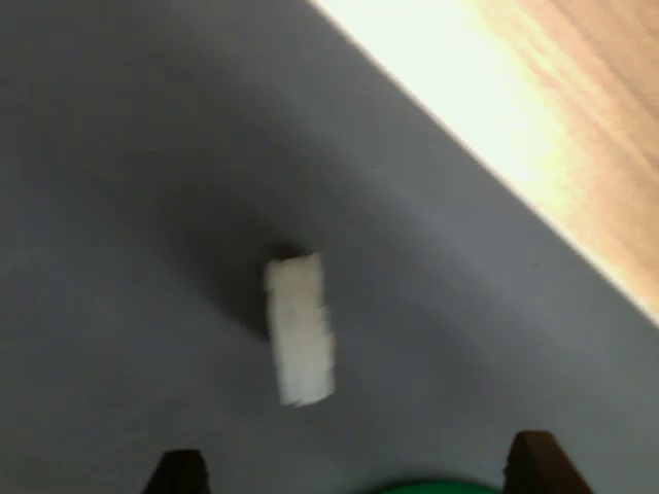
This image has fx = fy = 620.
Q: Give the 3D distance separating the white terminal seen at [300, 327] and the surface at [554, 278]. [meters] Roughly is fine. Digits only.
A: 0.07
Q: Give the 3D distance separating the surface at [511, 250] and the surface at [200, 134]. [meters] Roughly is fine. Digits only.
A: 0.08
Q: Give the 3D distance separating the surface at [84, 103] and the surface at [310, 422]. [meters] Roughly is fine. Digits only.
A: 0.09
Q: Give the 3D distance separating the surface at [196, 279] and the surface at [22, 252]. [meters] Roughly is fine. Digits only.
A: 0.04
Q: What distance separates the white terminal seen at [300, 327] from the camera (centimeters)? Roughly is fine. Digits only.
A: 13
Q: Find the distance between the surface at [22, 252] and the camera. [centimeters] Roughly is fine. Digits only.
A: 14
